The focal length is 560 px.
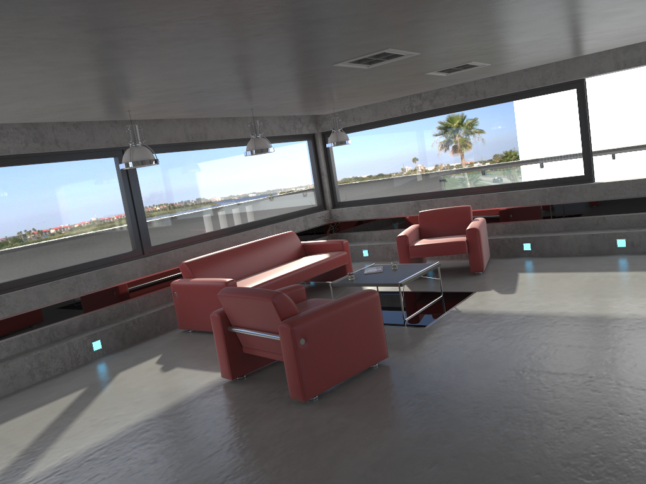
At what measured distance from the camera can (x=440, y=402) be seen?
402 cm

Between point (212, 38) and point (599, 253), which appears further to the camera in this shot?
point (599, 253)

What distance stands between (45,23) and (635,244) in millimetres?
7455

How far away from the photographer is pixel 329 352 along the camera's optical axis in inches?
175

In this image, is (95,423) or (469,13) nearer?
(469,13)

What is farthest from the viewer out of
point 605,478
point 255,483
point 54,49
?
point 255,483

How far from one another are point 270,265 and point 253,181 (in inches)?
76.2

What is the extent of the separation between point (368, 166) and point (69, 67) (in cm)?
732

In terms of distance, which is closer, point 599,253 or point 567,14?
point 567,14

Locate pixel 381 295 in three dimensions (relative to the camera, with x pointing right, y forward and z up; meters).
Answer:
(0.78, 7.42, -0.72)

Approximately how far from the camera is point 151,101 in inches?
208

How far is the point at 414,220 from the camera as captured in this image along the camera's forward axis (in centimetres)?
985

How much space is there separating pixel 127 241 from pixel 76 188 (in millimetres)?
964

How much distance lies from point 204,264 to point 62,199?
1.87 m

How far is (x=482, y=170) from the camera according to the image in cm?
915

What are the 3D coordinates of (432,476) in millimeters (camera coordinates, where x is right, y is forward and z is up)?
(610, 3119, -1307)

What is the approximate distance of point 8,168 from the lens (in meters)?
6.30

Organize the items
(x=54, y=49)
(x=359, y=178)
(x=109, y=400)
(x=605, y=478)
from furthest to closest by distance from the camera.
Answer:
(x=359, y=178), (x=109, y=400), (x=54, y=49), (x=605, y=478)

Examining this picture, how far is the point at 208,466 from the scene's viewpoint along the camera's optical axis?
361 centimetres

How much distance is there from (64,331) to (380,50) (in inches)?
190

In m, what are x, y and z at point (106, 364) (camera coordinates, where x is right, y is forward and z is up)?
(-2.41, 6.24, -1.37)

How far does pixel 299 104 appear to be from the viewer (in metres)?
7.28

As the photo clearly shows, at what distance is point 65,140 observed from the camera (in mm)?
6689
